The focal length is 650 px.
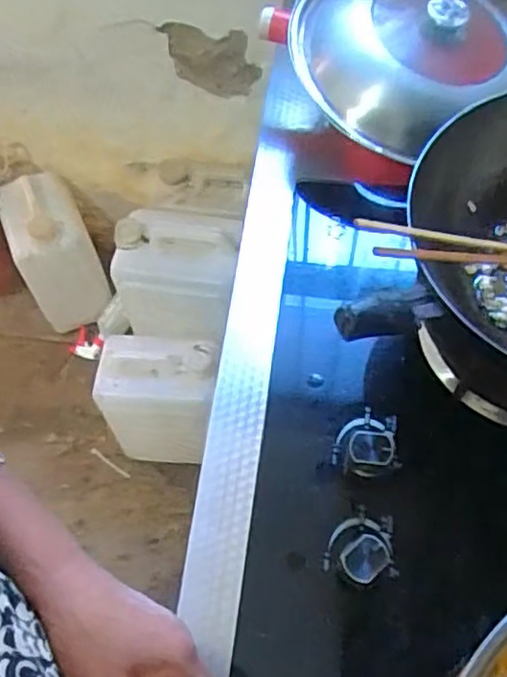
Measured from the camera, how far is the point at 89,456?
4.769 ft

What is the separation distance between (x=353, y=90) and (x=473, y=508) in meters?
0.518

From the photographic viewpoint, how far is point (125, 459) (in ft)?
4.689

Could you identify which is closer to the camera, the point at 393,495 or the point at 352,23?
the point at 393,495

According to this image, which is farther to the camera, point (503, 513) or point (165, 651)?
point (503, 513)

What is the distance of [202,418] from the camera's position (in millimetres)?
1183

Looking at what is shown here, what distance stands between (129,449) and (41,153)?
2.302 feet

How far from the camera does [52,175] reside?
4.958 ft

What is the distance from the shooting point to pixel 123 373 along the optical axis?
119.4cm

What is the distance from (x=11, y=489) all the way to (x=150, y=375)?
0.817 m

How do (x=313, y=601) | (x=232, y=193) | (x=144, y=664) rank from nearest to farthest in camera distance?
(x=144, y=664) → (x=313, y=601) → (x=232, y=193)

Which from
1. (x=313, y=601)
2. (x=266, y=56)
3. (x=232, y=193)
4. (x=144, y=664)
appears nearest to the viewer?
(x=144, y=664)

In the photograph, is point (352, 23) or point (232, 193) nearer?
point (352, 23)

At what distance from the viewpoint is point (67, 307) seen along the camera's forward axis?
158.9 centimetres

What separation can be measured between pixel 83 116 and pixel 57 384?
61.9 centimetres

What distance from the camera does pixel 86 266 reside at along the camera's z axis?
139.7cm

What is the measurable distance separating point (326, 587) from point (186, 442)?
21.26 inches

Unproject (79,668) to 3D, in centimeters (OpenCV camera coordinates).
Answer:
(-9.4, 17.9, 34.4)

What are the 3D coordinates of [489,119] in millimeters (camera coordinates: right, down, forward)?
(218, -202, 602)

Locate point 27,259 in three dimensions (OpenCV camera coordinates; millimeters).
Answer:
(-472, -163, 1363)

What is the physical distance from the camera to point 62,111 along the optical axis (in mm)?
1444

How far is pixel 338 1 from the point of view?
2.740 feet

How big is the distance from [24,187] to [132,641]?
1.256 metres
